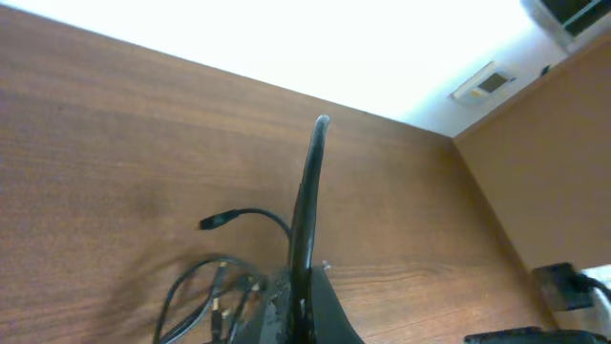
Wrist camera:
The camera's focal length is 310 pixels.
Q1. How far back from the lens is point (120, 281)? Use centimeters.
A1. Around 31.9 centimeters

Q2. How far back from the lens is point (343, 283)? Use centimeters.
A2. Around 47.6 centimeters

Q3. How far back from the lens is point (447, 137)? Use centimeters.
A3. Around 105.0 centimeters

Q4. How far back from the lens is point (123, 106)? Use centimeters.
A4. Around 42.9 centimeters

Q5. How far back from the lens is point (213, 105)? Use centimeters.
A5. Around 52.5 centimeters

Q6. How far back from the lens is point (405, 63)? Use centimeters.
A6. Around 69.4 centimeters

